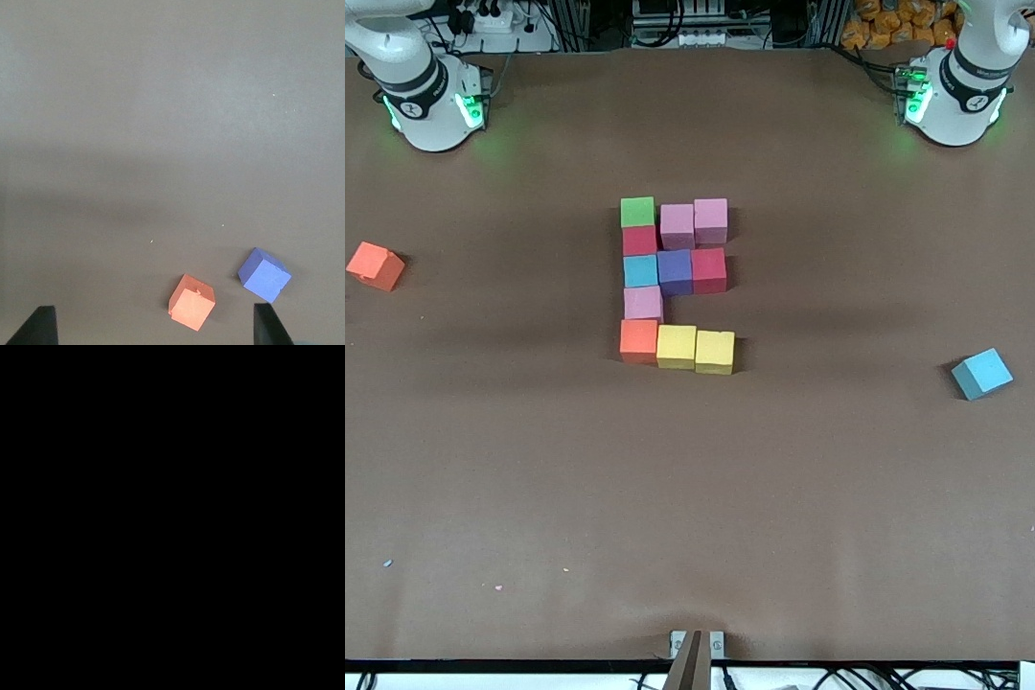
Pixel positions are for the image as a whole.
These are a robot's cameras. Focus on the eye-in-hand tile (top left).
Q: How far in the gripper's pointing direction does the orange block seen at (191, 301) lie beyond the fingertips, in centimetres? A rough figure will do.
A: 38 cm along the approach axis.
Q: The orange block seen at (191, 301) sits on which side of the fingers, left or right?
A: right
